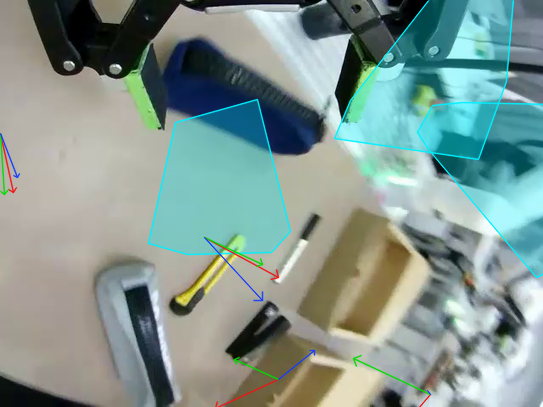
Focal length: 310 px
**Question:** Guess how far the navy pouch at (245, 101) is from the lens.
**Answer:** Roughly 31.9 cm.

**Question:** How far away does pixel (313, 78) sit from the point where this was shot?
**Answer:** Roughly 64.2 cm.

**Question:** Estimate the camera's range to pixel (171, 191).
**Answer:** Roughly 36.6 cm.

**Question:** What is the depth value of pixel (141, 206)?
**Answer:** Roughly 34.7 cm.

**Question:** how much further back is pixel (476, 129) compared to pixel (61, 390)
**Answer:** Roughly 268.2 cm.

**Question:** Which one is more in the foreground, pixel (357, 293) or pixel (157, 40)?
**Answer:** Pixel (157, 40).

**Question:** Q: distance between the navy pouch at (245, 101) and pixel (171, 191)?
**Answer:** Roughly 14.2 cm.

